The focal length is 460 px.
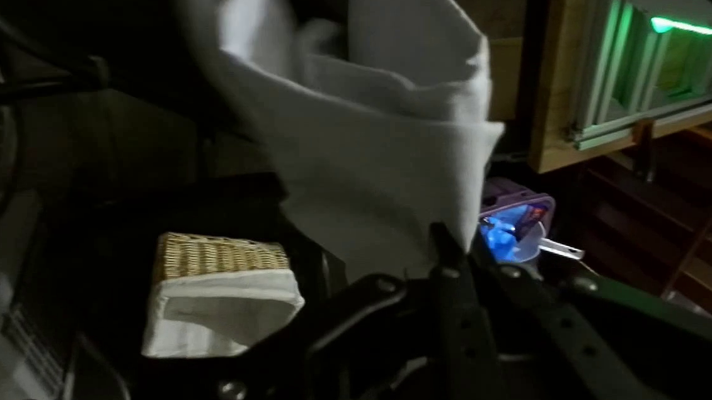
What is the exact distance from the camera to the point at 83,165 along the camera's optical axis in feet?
3.570

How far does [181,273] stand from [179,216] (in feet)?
0.418

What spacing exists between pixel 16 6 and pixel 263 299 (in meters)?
0.618

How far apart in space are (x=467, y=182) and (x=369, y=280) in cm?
5.2

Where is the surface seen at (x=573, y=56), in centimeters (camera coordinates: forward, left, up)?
(64.1, -30.7, 20.4)

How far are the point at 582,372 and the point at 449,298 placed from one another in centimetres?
3.4

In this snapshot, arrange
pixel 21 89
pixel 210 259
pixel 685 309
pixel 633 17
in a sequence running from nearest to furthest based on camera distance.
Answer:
pixel 685 309 < pixel 21 89 < pixel 633 17 < pixel 210 259

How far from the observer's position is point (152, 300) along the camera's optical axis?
0.821 meters

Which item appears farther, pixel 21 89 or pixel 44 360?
pixel 44 360

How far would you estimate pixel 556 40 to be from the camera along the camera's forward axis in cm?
62.3

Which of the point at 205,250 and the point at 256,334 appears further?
the point at 256,334

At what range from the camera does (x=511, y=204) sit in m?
1.519

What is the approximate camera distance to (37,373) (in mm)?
958

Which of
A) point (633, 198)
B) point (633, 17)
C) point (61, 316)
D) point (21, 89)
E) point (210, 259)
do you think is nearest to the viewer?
point (21, 89)

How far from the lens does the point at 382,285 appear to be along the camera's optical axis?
118mm

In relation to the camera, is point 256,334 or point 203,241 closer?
point 203,241

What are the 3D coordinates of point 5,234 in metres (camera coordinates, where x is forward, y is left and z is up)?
(0.989, 0.724, -0.072)

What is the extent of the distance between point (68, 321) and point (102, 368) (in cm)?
13.3

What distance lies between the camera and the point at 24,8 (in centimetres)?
42.4

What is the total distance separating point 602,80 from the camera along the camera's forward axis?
2.162 ft

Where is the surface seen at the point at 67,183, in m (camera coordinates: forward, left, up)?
(1.094, 0.665, 0.037)

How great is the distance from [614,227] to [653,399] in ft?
5.692

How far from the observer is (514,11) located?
2.319 feet
